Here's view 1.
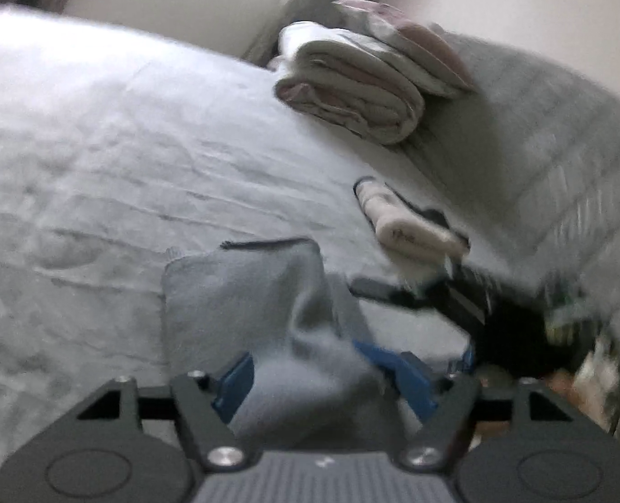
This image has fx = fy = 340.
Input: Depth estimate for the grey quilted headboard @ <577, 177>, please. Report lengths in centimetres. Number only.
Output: 65.9
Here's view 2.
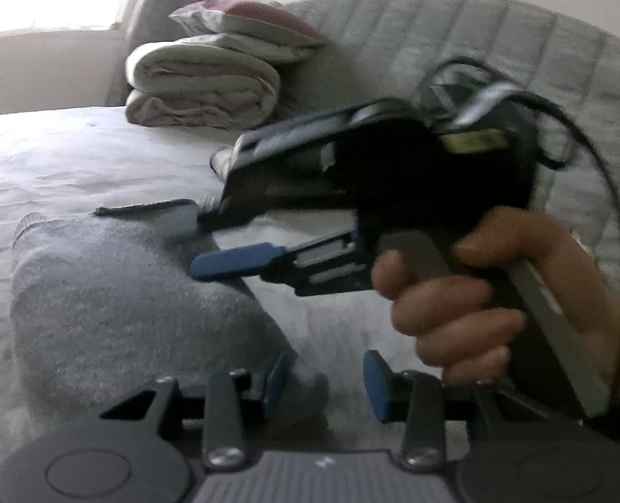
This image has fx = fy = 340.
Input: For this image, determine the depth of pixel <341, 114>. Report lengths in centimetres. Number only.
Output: 11.9
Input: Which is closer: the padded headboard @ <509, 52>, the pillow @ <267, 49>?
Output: padded headboard
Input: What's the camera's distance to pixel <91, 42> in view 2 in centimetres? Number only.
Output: 153.7
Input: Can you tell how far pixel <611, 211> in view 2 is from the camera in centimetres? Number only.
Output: 43.1
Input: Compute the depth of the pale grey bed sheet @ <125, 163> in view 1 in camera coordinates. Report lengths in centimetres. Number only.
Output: 35.2
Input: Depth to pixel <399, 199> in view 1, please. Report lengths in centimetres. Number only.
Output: 60.1
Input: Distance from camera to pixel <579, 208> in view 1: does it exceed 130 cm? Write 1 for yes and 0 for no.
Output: 0
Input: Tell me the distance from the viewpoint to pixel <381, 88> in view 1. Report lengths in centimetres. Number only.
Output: 97.0
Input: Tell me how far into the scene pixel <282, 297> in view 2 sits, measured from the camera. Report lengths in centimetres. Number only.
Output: 26.1
